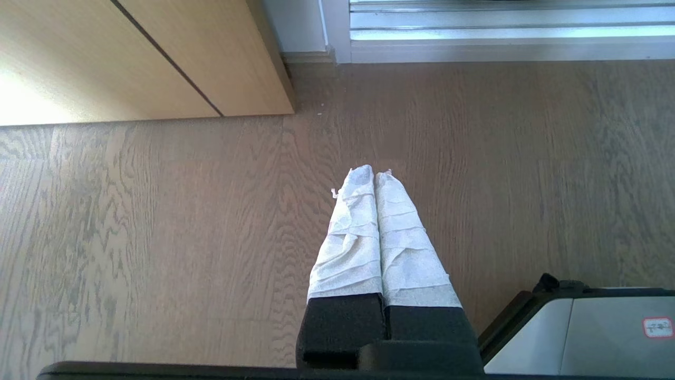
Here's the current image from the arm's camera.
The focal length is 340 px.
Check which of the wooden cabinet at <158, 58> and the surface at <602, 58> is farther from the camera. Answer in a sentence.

My answer is the surface at <602, 58>.

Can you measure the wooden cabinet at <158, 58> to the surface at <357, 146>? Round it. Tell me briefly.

roughly 39 cm

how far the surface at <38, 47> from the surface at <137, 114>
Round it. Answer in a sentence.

I get 22 cm.

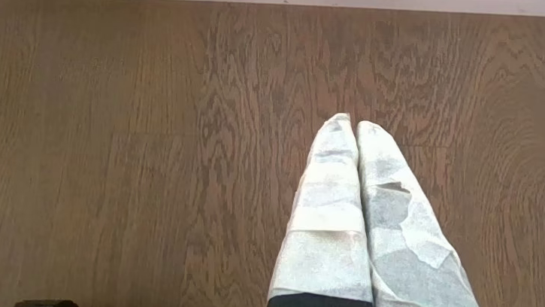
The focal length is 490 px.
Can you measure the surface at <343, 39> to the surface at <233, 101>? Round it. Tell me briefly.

roughly 20 cm

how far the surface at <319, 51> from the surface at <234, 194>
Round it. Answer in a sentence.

I get 26 cm.

